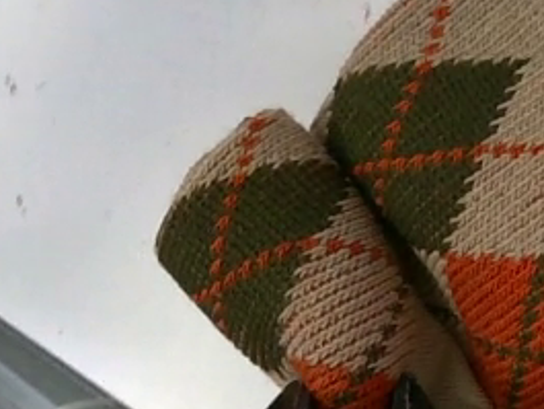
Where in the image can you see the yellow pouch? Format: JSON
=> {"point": null}
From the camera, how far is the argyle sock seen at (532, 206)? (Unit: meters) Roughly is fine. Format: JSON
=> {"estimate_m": 0.12}
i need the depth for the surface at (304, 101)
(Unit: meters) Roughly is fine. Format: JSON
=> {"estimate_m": 0.20}
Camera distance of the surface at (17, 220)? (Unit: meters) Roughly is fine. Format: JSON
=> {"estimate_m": 0.30}
